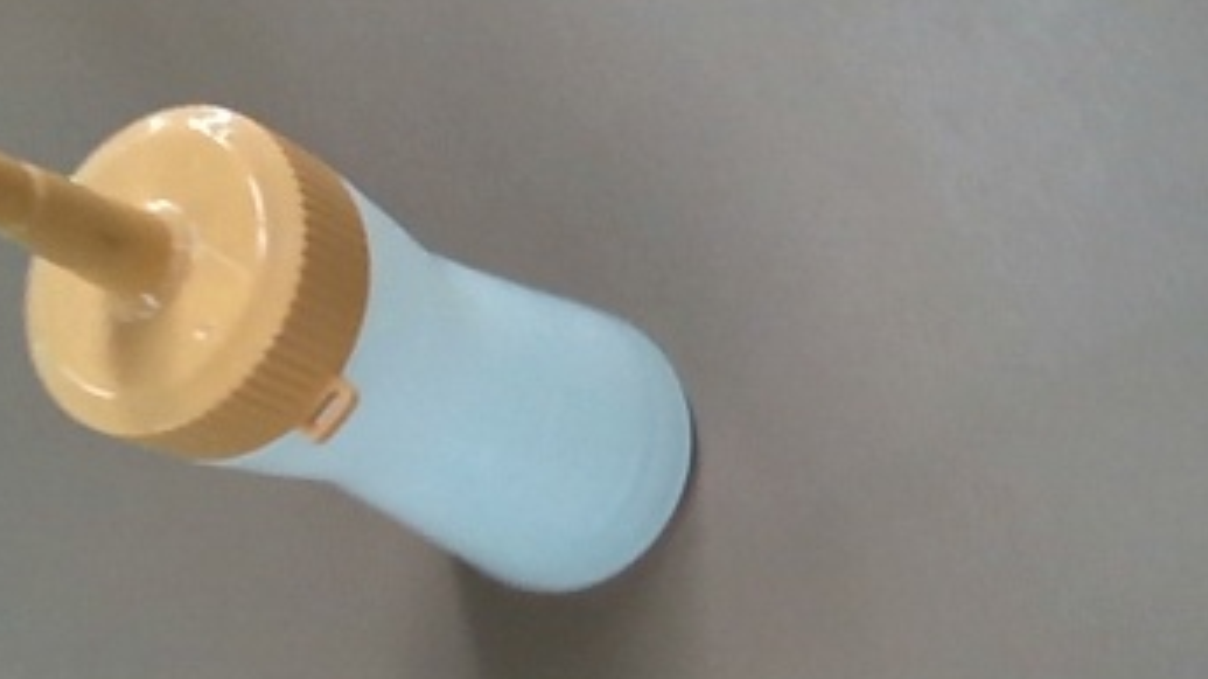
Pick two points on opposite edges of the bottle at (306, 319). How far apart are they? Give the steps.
True size ≈ 4.7 cm
Opposite edges: (249, 472), (355, 190)
Size in the image = √((355 − 249)² + (472 − 190)²) = 301 px
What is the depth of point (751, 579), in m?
0.318
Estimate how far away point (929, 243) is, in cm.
32.2
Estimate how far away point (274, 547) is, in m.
0.373
